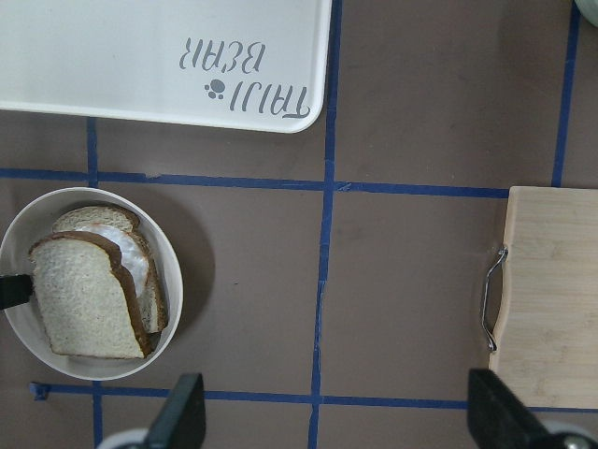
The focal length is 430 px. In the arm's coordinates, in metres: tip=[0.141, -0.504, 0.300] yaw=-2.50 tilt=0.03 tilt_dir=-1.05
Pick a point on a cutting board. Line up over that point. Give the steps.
Cutting board: at (545, 357)
Spot straight below the gripper: (312, 255)
Offset right in the image ≈ 0.247 m
Offset up in the image ≈ -0.114 m
Image right, in the arm's axes = (cos(yaw), sin(yaw)) = (cos(-2.50), sin(-2.50)) = (-0.801, -0.598)
Image up, in the arm's axes = (-sin(yaw), cos(yaw)) = (0.598, -0.801)
Move = offset right × image right + offset up × image up = 0.247 × (-0.801, -0.598) + (-0.114) × (0.598, -0.801) = (-0.266, -0.056) m
Goal = tip + move = (0.141, -0.504) + (-0.266, -0.056) = (-0.125, -0.560) m
Distance to move = √((-0.266)² + (-0.056)²) = 0.272 m
Lined up before moving (within 0.02 m)? 0.272 ≥ 0.02, so no
